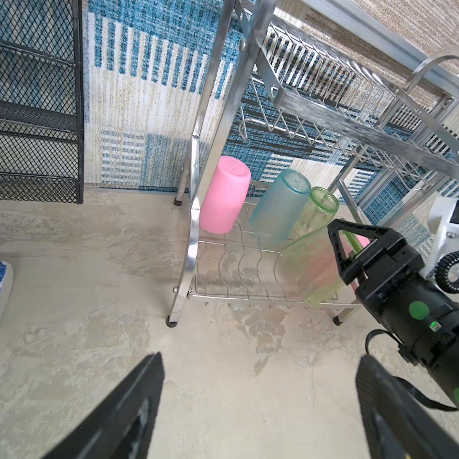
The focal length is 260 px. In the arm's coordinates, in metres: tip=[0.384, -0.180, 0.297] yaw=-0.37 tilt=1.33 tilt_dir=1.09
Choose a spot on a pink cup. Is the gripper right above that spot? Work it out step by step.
Pink cup: pixel (226, 192)
Spot straight below the gripper: below the image
Offset right in the image: about 0.010 m
Offset up in the image: about 0.282 m
Image right, in the arm's axes = (cos(yaw), sin(yaw)) = (cos(-0.37), sin(-0.37)) = (0.932, -0.362)
Image up, in the arm's axes = (-sin(yaw), cos(yaw)) = (0.362, 0.932)
Move = offset right * image right + offset up * image up = 0.010 * (0.932, -0.362) + 0.282 * (0.362, 0.932) = (0.111, 0.259) m
Target = tip + move = (0.384, -0.180) + (0.111, 0.259) = (0.495, 0.079) m
Length of the move = sqrt(0.111^2 + 0.259^2) = 0.282 m
Lined up (within 0.02 m)? 0.282 >= 0.02, so no
